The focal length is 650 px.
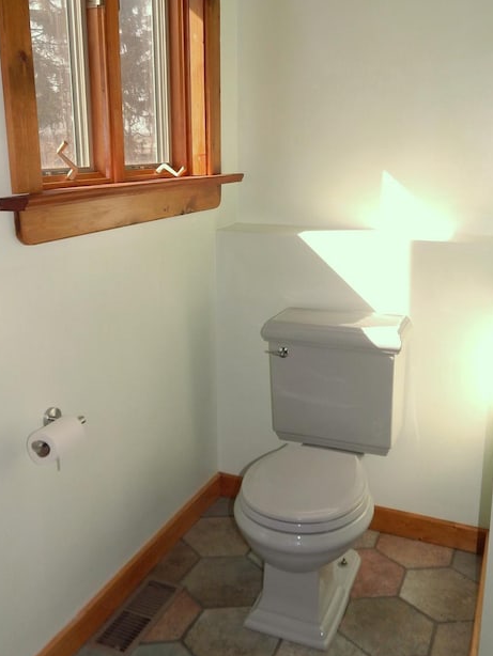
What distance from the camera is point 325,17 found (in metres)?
2.23

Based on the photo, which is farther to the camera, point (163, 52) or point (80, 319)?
point (163, 52)

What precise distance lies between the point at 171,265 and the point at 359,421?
0.82 metres

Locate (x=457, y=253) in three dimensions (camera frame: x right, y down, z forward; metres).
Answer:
(0.68, -0.24, 2.11)

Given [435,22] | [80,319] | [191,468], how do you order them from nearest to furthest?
[80,319] < [435,22] < [191,468]

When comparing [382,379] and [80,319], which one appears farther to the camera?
[382,379]

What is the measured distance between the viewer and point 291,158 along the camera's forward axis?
241 centimetres

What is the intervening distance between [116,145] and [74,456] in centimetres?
90

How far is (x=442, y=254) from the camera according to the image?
7.00 feet

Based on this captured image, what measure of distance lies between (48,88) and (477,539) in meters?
2.03

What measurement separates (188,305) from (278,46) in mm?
1000

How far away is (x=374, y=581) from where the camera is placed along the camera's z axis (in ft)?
7.24

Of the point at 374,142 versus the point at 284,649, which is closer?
the point at 284,649

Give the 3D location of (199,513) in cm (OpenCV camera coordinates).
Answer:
(-18, 72, 256)

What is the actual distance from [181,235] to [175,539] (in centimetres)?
111

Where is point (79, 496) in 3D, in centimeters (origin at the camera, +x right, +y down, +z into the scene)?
(-47, 48, 184)

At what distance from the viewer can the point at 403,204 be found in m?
2.29

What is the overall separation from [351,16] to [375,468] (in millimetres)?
1610

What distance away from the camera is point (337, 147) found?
2.34 m

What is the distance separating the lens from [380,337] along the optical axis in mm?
2076

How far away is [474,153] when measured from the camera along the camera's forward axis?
2151 millimetres

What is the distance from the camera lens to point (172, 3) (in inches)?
85.4

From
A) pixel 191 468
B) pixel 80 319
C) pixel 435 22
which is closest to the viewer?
pixel 80 319
